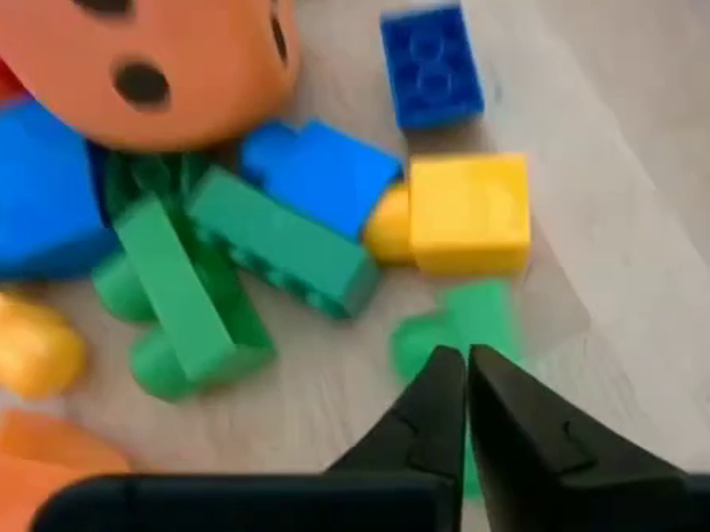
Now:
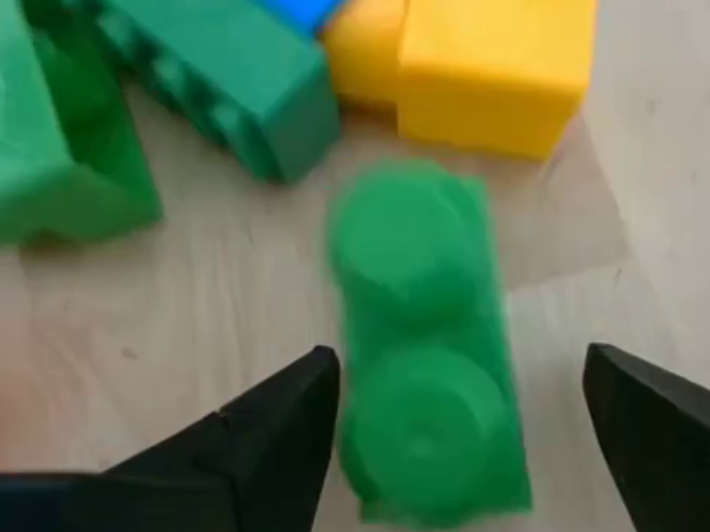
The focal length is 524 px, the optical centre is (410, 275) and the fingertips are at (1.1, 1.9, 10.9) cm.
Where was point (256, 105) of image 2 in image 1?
[330, 289]
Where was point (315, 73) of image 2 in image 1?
[362, 261]
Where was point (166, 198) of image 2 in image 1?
[278, 344]
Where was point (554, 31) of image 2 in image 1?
[501, 208]
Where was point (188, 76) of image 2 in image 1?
[288, 280]
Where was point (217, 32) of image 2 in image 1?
[300, 249]
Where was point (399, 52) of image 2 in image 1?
[410, 238]
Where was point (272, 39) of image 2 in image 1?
[332, 246]
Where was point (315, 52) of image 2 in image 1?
[360, 248]
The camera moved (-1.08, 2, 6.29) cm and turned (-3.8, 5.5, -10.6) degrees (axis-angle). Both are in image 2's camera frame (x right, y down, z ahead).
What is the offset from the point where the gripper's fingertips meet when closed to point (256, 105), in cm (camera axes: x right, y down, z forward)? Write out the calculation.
In image 1: (330, 289)
Lens distortion: small
Corrected for the turn = (330, 289) rotated by (3.8, -5.5, 10.6) degrees = (280, 234)
Disparity in y = 234 - 105 = 129 px
Pixels from centre = 234 - 275 = -41 px
Depth = (focal length · move down - pixels from centre · move ahead) / disparity = (524 · 2 - (-41) · 6.29) / 129 = (1048 - (-257.89)) / 129 = 1305.89 / 129 = 10.1 cm
Right of the camera = (x - centre x) · depth / focal length = (256 - 410) · 10.1 / 524 = -3.0 cm
Down from the camera = (y - centre y) · depth / focal length = (105 - 275) · 10.1 / 524 = -3.3 cm
From the fingertips = (right, down, depth) - fingertips = (-3.0, -3.3, 10.1) - (1.1, 1.9, 10.9) = (-4.1, -5.2, -0.8) cm
Would closing now pinch that exact spot? no
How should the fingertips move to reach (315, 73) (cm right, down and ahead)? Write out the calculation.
In image 1: (362, 261)
Lens distortion: small
Corrected for the turn = (362, 261) rotated by (3.8, -5.5, 10.6) degrees = (317, 212)
Disparity in y = 212 - 73 = 139 px
Pixels from centre = 212 - 275 = -63 px
Depth = (focal length · move down - pixels from centre · move ahead) / disparity = (524 · 2 - (-63) · 6.29) / 139 = (1048 - (-396.27)) / 139 = 1444.27 / 139 = 10.4 cm
Right of the camera = (x - centre x) · depth / focal length = (315 - 410) · 10.4 / 524 = -1.9 cm
Down from the camera = (y - centre y) · depth / focal length = (73 - 275) · 10.4 / 524 = -4.0 cm
From the fingertips = (right, down, depth) - fingertips = (-1.9, -4.0, 10.4) - (1.1, 1.9, 10.9) = (-3.0, -5.9, -0.5) cm
Would closing now pinch that exact spot? no
